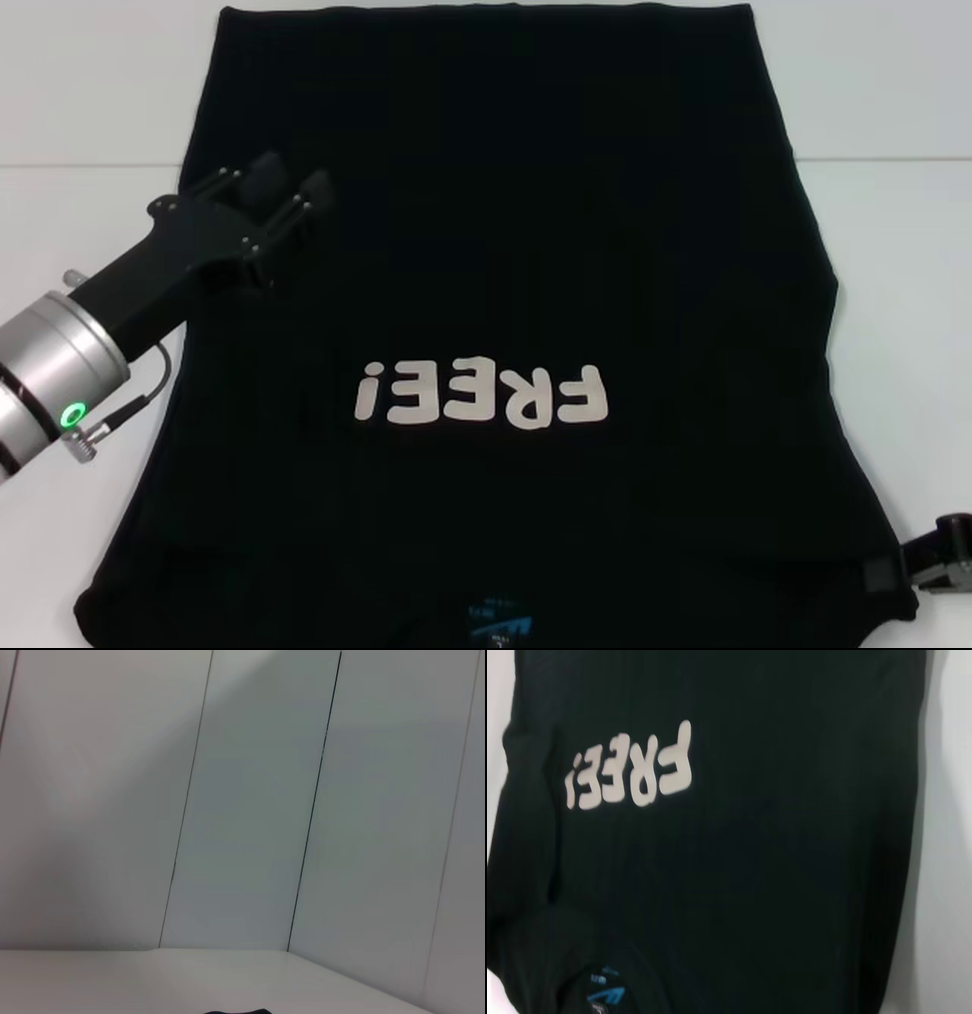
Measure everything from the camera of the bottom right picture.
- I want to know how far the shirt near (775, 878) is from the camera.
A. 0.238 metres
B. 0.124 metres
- A.
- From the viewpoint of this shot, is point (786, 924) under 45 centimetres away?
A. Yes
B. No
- A.
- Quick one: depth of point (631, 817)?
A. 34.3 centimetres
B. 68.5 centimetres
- A.
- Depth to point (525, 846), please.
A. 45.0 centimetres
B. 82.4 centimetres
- A.
